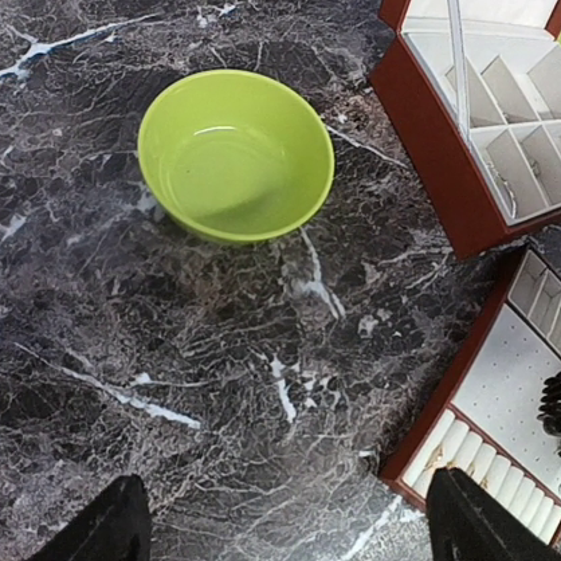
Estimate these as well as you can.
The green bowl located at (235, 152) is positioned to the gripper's left.
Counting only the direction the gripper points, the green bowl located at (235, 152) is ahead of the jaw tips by 9.2 inches.
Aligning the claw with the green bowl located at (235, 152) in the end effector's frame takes 1.3 inches to the left and 1.1 inches up.
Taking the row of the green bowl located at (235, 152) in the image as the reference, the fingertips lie below it.
